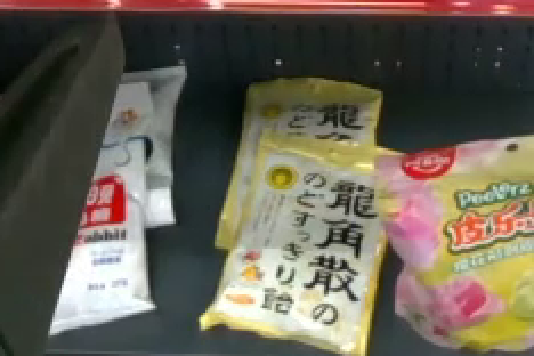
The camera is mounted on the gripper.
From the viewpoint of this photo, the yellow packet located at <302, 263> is 61 cm away.
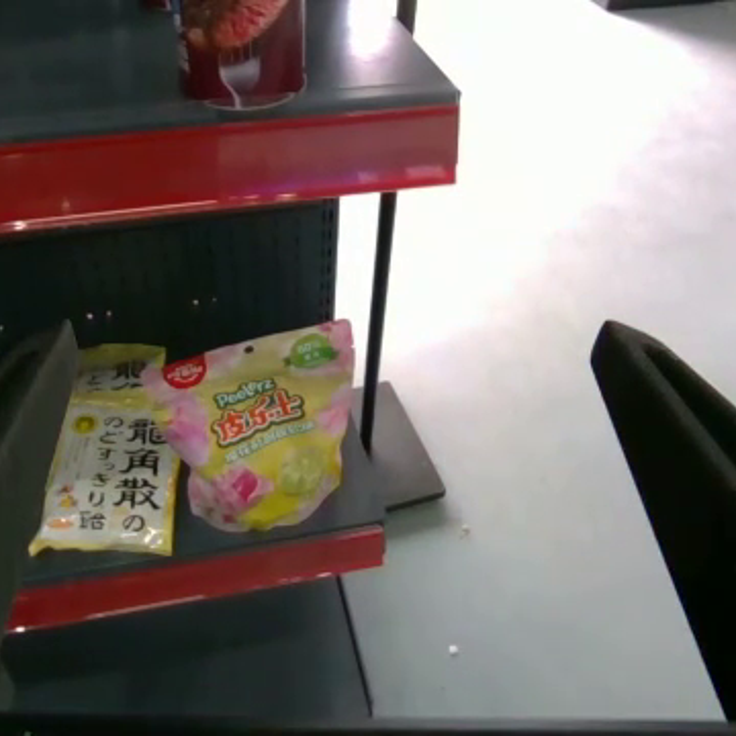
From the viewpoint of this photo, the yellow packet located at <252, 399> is 56 cm away.
